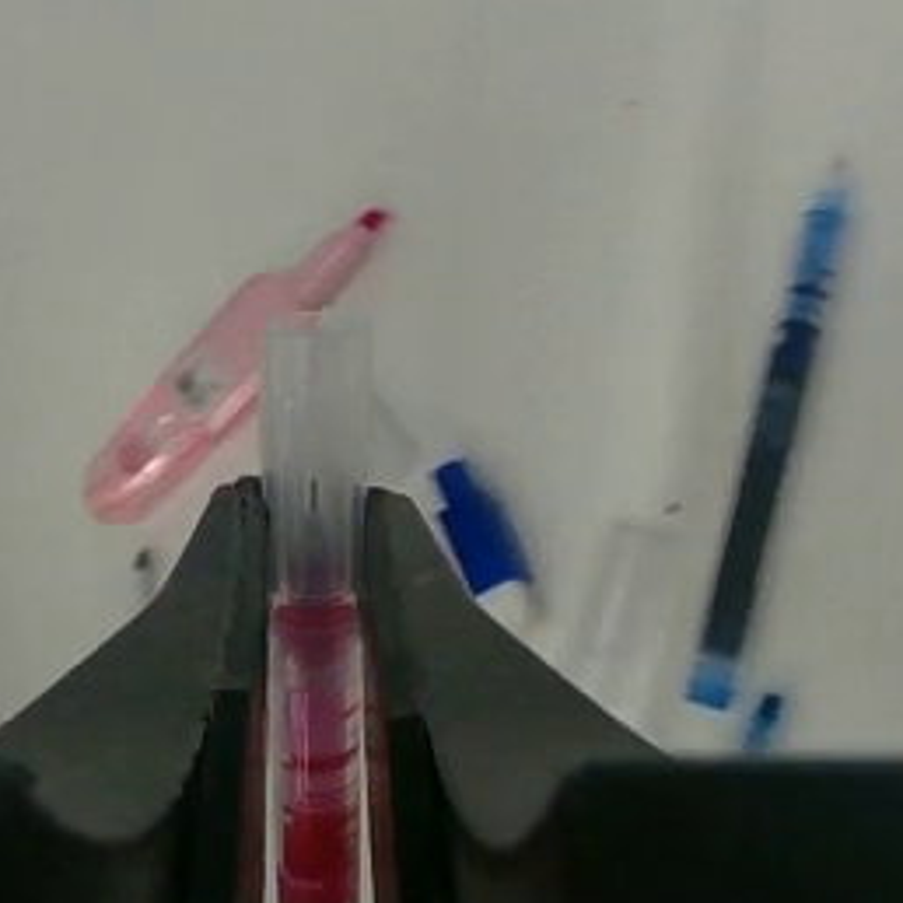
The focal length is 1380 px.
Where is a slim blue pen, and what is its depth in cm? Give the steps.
Position in the image: (729, 610)
Opposite edges: (707, 706), (836, 161)
Apparent span = √((836 − 707)² + (706 − 161)²) = 560 px
True span ≈ 12.3 cm
Distance = focal length × true span / apparent span = 1380 × 12.3 / 560 = 30.3 cm
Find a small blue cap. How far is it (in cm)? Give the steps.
Position in the image: (474, 519)
Opposite edges: (447, 459), (501, 581)
Apparent span = √((501 − 447)² + (581 − 459)²) = 133 px
True span ≈ 3.2 cm
Distance = focal length × true span / apparent span = 1380 × 3.2 / 133 = 33.2 cm
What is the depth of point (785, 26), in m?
0.317
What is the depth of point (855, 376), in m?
0.292
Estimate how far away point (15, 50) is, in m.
0.457
